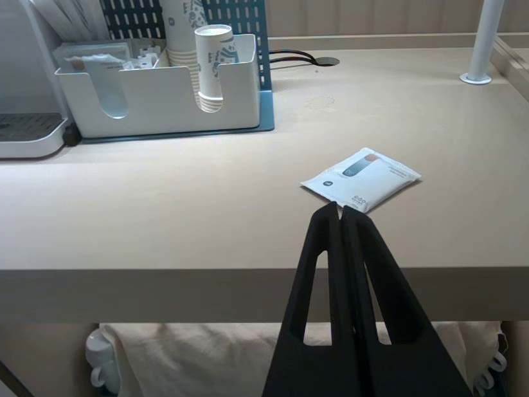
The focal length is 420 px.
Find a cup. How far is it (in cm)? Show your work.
Location: (213, 36)
Edges: (198, 63), (238, 59)
Span in pixels = √((238 - 198)² + (63 - 59)²) = 40 px
True span ≈ 5.9 cm
Distance from the camera = focal length · true span / span in pixels = 420 · 5.9 / 40 = 62.0 cm
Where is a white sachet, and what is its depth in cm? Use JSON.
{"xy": [367, 177], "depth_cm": 55.2}
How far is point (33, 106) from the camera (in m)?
0.678
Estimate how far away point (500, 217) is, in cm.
49.2
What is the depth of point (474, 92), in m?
0.761
